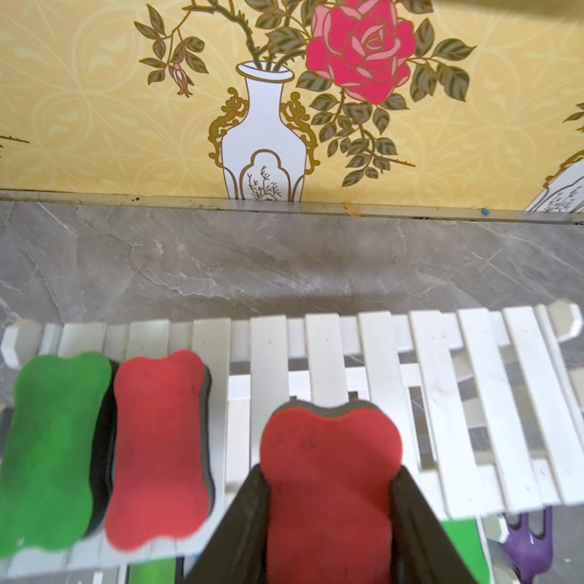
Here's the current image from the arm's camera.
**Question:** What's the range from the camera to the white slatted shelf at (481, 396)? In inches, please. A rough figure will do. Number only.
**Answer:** 7

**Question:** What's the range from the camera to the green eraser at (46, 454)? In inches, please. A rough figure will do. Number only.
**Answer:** 5

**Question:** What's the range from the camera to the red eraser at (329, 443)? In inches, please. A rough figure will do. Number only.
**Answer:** 3

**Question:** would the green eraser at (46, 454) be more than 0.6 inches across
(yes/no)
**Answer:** yes

